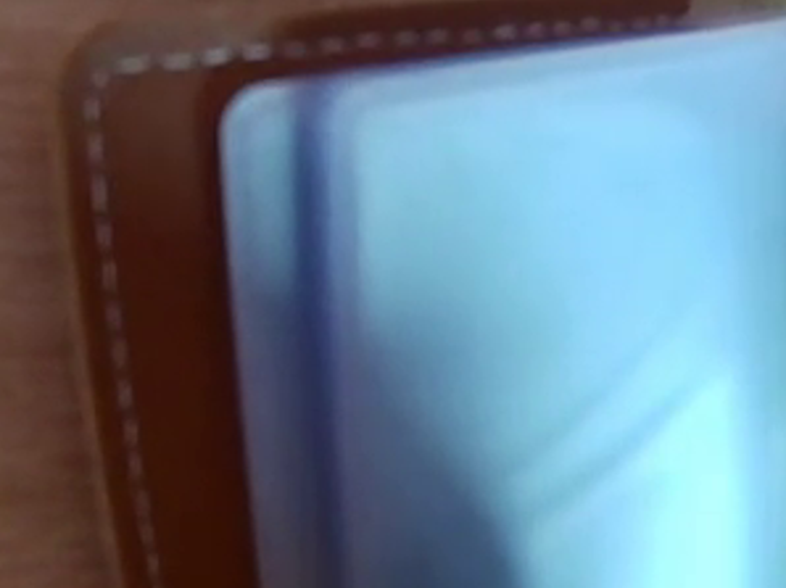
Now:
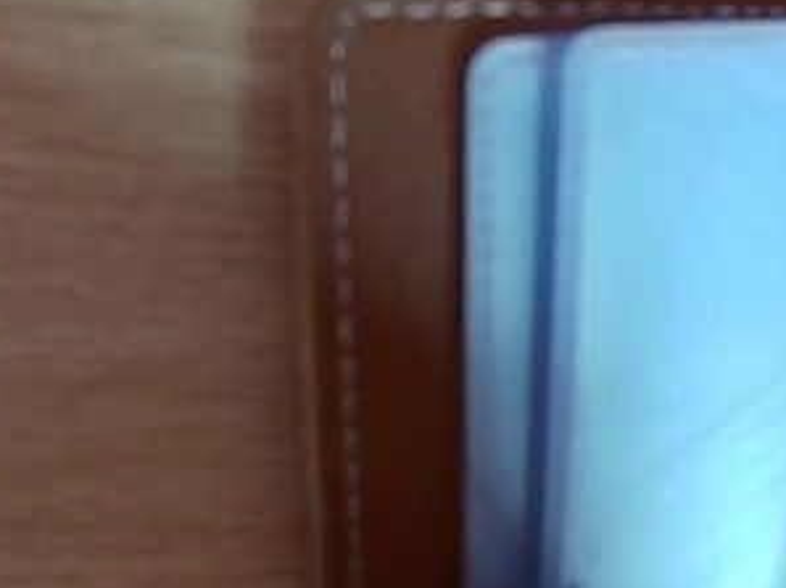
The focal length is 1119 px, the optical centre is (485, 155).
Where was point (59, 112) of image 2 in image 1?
out of view
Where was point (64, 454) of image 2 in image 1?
out of view
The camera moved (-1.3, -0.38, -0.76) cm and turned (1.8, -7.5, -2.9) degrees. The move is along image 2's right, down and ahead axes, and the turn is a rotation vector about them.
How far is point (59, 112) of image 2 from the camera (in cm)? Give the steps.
In image 1: out of view, so can't triangulate
Depth ≈ 7.5 cm
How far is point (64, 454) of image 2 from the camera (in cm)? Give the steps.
In image 1: out of view, so can't triangulate
Depth ≈ 7.9 cm
